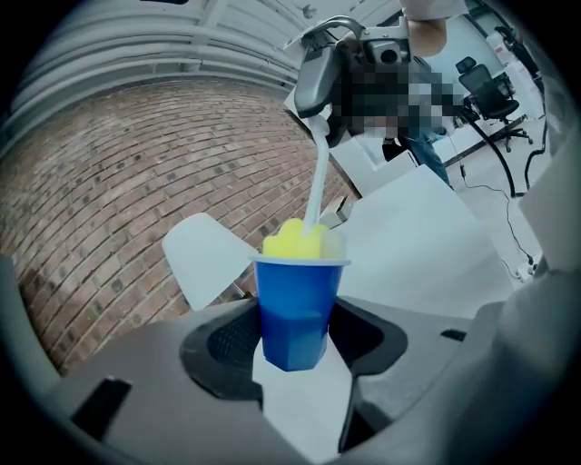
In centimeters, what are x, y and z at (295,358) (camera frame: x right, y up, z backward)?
(0.3, -8.4, -7.1)

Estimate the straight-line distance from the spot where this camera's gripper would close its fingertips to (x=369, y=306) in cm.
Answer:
5.9

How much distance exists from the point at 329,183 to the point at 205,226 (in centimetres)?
105.8

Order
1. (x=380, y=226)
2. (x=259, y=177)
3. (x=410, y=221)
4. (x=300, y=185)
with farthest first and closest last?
(x=300, y=185)
(x=259, y=177)
(x=380, y=226)
(x=410, y=221)

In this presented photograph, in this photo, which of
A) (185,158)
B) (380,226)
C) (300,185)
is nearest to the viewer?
(380,226)

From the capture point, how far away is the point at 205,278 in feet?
0.74

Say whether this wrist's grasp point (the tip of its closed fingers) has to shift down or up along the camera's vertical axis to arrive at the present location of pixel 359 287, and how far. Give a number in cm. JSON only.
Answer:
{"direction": "down", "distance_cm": 7.7}

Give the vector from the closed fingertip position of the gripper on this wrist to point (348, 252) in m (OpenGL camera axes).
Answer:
(0.183, -0.019, -0.331)

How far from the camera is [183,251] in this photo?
0.761ft

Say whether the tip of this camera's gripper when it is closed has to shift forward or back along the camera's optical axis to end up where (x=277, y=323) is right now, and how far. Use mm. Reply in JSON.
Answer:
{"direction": "back", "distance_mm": 38}

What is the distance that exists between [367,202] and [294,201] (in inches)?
15.96

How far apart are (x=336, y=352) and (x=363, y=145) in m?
2.33

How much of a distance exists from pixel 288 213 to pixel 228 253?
0.48 meters

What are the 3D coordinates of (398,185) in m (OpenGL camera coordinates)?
(0.517, 0.218, -0.551)

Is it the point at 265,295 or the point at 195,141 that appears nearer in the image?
the point at 265,295

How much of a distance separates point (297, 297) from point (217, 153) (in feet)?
2.48

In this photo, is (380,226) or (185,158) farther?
(185,158)

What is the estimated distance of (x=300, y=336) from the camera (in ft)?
0.23

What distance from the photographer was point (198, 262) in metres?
0.23

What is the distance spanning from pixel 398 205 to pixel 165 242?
698 mm

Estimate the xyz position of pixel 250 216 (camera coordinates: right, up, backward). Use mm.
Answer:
(-179, 61, -579)

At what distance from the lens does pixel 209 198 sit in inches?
19.57

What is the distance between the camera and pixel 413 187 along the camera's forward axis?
0.43m

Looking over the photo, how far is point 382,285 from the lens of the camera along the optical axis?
0.785 ft

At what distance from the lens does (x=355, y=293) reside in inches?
10.85

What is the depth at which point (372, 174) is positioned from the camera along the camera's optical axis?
1130 mm

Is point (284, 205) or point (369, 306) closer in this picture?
point (369, 306)
